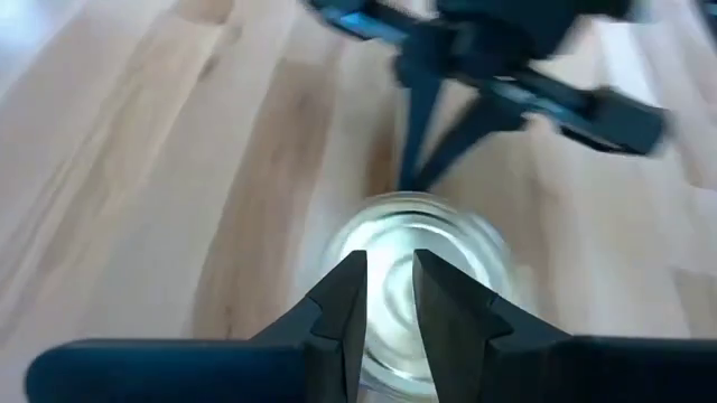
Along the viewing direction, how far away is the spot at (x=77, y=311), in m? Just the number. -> 0.16
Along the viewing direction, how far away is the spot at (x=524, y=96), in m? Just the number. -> 0.17
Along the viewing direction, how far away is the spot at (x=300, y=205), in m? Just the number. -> 0.20
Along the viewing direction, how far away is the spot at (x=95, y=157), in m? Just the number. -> 0.19
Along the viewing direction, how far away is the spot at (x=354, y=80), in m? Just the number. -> 0.25
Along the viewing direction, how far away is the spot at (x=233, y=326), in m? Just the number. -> 0.17
